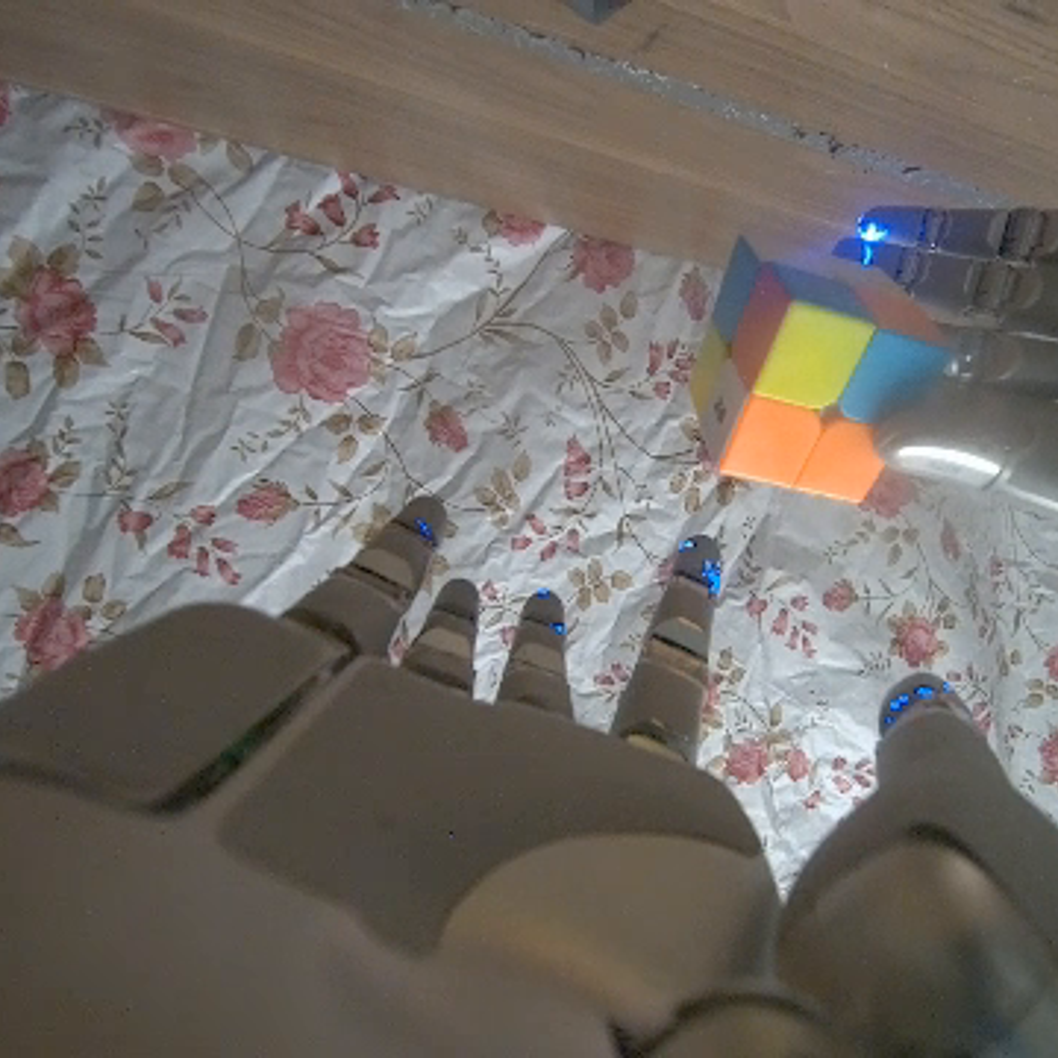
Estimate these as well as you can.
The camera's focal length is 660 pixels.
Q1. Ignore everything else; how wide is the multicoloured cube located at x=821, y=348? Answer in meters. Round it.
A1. 0.06 m.

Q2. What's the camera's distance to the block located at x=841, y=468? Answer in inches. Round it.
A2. 7 in.

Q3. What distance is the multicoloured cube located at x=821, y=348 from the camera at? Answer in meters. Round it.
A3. 0.17 m.

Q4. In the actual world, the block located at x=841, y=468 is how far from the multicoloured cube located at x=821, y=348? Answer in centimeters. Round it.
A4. 4 cm.

